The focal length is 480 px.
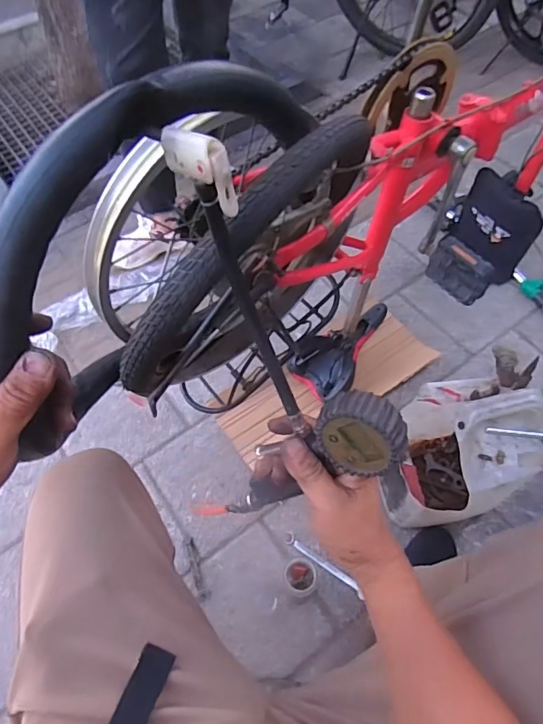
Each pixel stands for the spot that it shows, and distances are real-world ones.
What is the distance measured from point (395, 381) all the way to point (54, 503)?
74.8 cm

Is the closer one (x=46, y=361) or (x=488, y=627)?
(x=46, y=361)

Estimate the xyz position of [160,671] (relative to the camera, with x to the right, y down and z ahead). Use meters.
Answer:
(-0.104, 0.289, 0.447)

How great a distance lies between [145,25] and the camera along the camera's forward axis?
92.7cm

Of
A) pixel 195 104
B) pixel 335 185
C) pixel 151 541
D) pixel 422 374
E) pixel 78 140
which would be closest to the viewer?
pixel 78 140

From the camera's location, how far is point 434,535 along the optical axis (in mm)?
884

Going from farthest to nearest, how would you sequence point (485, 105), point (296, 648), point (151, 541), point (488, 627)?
point (296, 648) > point (485, 105) > point (151, 541) > point (488, 627)

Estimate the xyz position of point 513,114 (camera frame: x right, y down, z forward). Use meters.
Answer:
(0.398, -0.406, 0.787)

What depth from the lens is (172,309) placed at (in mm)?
383

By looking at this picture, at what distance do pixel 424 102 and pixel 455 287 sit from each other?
0.662 m

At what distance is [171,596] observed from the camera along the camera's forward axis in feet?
1.653

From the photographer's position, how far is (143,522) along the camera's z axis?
0.543m

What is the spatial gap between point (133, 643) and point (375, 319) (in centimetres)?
80.4

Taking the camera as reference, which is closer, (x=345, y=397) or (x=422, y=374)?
(x=345, y=397)

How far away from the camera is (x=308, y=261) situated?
722 mm

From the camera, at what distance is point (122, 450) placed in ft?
3.396

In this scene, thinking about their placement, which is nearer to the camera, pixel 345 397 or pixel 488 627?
pixel 345 397

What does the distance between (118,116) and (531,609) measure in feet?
1.673

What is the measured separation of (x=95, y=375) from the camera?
46.5 centimetres

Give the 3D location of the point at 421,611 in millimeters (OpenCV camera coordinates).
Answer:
(119, 198, 380)

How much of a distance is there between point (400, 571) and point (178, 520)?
25.41 inches

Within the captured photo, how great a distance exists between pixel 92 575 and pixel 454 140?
0.680m

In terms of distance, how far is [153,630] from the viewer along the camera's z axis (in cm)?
47.5
